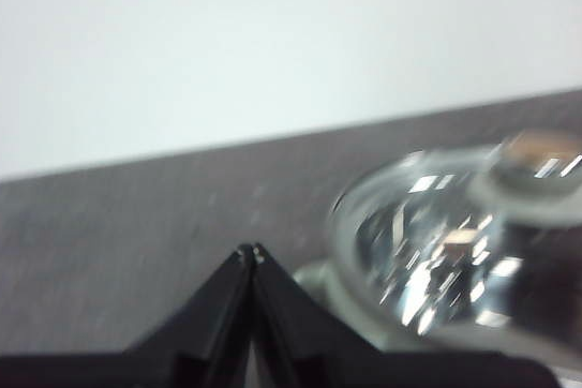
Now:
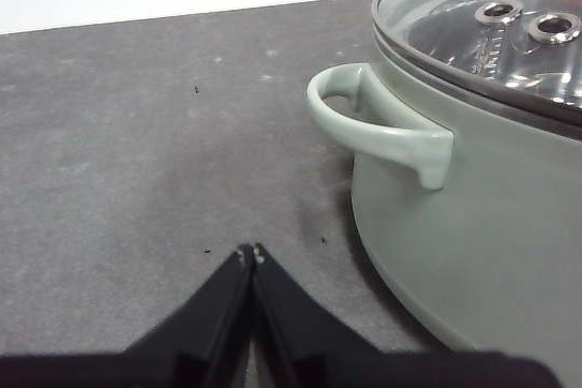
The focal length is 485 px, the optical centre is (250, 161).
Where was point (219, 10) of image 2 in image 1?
[211, 146]
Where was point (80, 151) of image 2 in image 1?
[96, 302]
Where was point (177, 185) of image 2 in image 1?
hidden
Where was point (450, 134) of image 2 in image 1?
hidden
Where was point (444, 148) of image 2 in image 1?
hidden
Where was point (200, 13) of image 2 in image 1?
[196, 150]
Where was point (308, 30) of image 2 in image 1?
[289, 168]
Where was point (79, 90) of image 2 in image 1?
[92, 236]
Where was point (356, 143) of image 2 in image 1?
hidden
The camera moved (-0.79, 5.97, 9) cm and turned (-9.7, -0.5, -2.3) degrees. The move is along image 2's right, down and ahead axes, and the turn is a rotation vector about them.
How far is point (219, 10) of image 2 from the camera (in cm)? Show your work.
In image 1: (211, 146)
Lens distortion: small
With the camera's turn undone = (211, 146) rotated by (9.7, 0.5, 2.3) degrees = (217, 61)
Disparity in y = 61 - 10 = 51 px
Pixels from centre = 61 - 161 = -100 px
Depth = (focal length * move down - pixels from centre * move ahead) / disparity = (485 * 5.97 - (-100) * 9) / 51 = (2895.45 - (-900)) / 51 = 3795.45 / 51 = 74.4 cm
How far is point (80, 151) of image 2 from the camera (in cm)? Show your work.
In image 1: (96, 302)
Lens distortion: small
With the camera's turn undone = (96, 302) rotated by (9.7, 0.5, 2.3) degrees = (102, 210)
Disparity in y = 210 - 151 = 59 px
Pixels from centre = 210 - 161 = 49 px
Depth = (focal length * move down - pixels from centre * move ahead) / disparity = (485 * 5.97 - 49 * 9) / 59 = (2895.45 - 441) / 59 = 2454.45 / 59 = 41.6 cm
